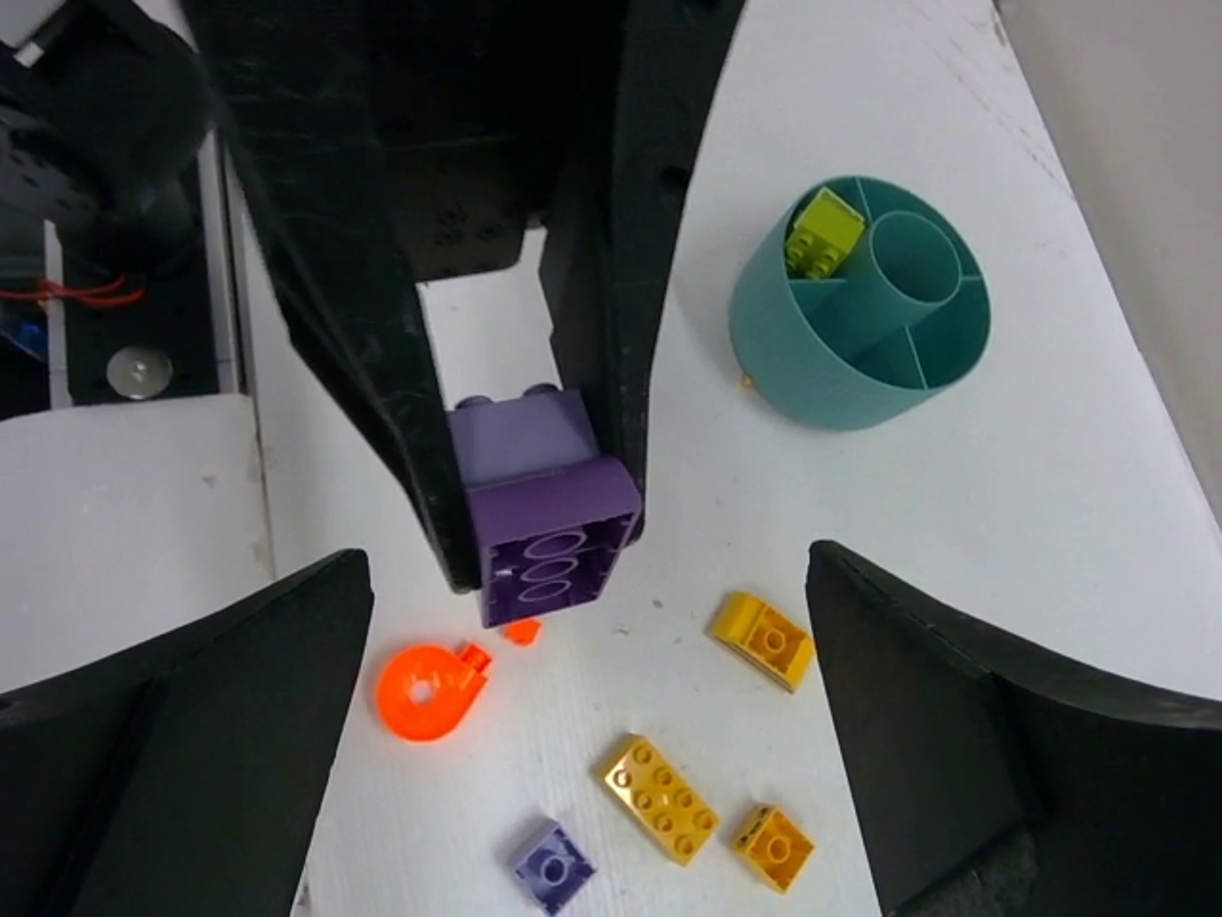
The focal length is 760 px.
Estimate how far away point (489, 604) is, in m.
0.18
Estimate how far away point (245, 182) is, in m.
0.12
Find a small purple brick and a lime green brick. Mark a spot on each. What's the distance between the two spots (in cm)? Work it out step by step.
Small purple brick: pixel (552, 864), depth: about 38.2 cm
Lime green brick: pixel (825, 226), depth: about 40.9 cm
Difference across the image: about 36.4 cm
Depth difference = 40.9 - 38.2 = 2.7 cm
Distance = sqrt(difference across the image^2 + depth difference^2) = sqrt(36.4^2 + 2.7^2) = 36.5 cm
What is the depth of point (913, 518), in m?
0.53
